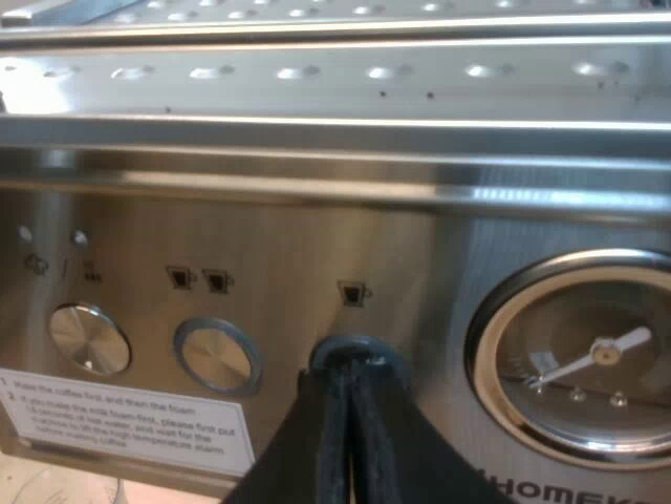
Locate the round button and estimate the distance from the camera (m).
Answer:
(356, 340), 0.120 m

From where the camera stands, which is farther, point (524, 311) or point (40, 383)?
point (40, 383)

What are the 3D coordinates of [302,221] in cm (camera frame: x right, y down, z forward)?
(-0.7, -0.7, 10.9)

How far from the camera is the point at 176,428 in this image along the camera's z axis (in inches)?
5.86

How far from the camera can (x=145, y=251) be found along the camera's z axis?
12.2 centimetres

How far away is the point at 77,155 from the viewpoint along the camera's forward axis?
11.4 centimetres

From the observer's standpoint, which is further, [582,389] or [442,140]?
[582,389]

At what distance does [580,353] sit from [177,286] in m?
0.075

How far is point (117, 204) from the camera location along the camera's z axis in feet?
0.385

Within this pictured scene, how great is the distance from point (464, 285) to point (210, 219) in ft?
0.151

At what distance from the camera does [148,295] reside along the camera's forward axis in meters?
0.128

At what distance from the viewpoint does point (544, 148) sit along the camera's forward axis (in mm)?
88

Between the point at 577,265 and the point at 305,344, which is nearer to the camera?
the point at 577,265

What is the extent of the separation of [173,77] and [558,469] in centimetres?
10.2

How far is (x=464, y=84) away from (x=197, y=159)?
0.147ft

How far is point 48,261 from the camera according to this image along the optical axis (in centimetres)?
13.0

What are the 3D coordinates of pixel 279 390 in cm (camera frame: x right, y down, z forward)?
(-1.4, 2.6, 13.3)

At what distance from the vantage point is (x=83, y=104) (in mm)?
114

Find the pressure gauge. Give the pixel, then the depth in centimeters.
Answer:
(587, 356), 11.1 centimeters
